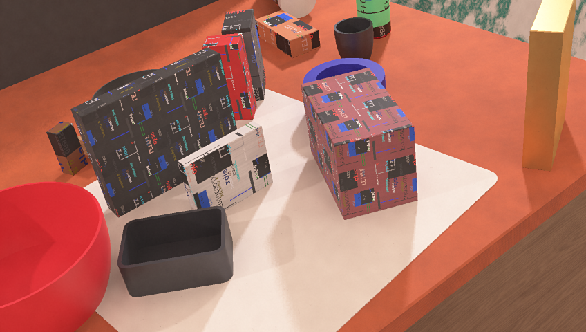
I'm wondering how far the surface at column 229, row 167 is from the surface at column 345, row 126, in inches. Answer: 6
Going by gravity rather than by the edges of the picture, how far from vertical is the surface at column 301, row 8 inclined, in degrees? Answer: 0
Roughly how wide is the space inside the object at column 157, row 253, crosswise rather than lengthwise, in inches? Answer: 3
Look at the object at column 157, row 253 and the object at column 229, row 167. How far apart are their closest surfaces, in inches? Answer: 1
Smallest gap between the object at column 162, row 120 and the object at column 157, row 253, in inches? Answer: 3
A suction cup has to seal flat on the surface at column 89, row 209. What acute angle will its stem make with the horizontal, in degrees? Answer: 6
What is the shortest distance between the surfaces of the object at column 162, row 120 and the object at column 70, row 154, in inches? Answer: 4
